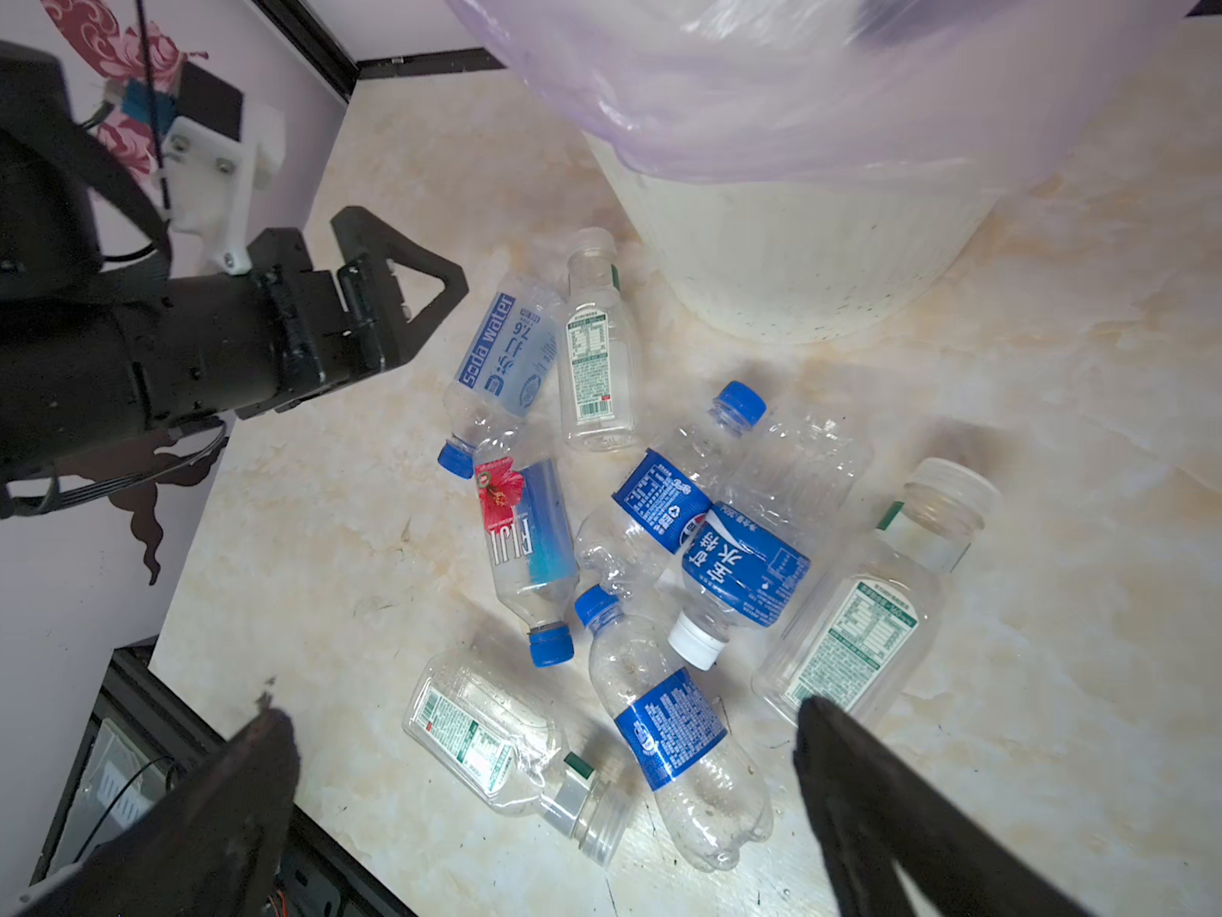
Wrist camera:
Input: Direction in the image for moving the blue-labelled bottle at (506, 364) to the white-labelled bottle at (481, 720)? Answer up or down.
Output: down
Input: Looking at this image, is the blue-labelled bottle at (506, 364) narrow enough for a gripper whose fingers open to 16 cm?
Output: yep
